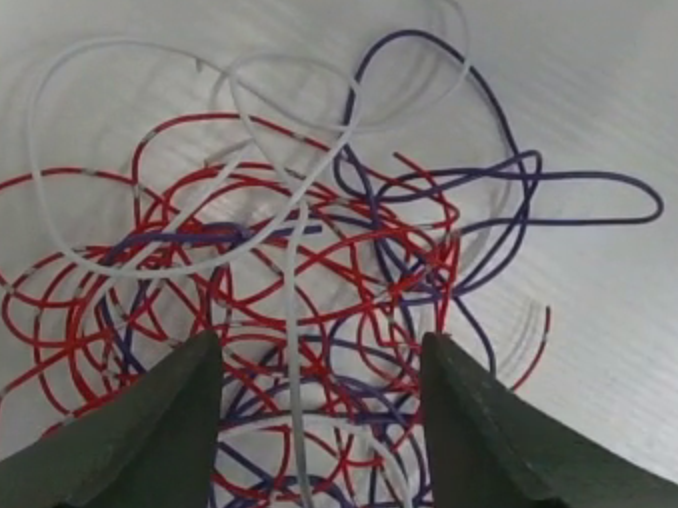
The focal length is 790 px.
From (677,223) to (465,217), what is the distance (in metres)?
0.076

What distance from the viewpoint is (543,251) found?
248 millimetres

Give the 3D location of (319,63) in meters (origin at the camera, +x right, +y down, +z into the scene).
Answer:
(-0.006, -0.055, 0.228)

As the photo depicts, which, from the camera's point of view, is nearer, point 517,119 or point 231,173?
point 231,173

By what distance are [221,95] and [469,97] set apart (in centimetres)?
7.5

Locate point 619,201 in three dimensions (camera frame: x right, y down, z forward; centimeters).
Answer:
(9.0, -1.7, 25.4)

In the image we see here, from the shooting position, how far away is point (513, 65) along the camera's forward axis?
24.3cm

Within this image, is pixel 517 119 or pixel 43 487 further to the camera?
pixel 517 119

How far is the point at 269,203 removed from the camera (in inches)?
8.86

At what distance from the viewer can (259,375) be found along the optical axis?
8.86 inches

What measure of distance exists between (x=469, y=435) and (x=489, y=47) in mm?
169

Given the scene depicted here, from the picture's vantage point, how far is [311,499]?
0.229 m

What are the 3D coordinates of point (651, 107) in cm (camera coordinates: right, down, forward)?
(10.1, -4.8, 25.6)

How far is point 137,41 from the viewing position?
0.702ft

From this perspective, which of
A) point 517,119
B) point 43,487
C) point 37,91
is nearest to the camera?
point 43,487

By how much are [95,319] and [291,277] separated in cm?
5.6

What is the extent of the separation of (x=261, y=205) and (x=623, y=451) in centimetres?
14.4

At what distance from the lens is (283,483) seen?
22.7 cm

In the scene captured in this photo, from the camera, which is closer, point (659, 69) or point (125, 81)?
point (125, 81)

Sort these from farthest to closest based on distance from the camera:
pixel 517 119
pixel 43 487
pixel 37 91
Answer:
pixel 517 119
pixel 37 91
pixel 43 487

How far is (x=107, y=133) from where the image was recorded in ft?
0.700

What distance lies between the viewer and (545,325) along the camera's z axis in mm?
248

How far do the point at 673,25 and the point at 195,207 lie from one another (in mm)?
166
